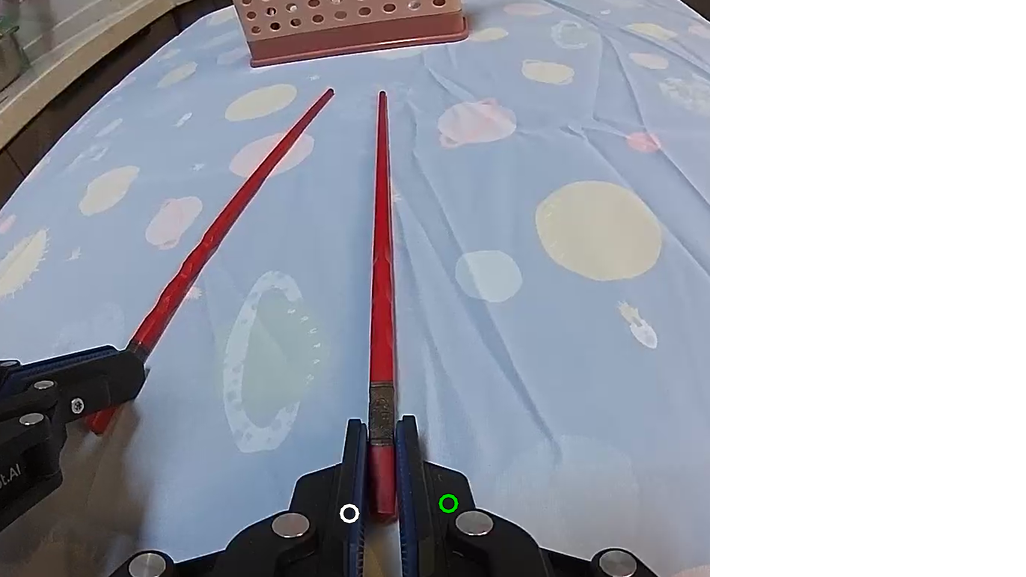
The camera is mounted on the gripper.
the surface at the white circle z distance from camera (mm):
81
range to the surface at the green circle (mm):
81
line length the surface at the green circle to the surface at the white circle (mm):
19
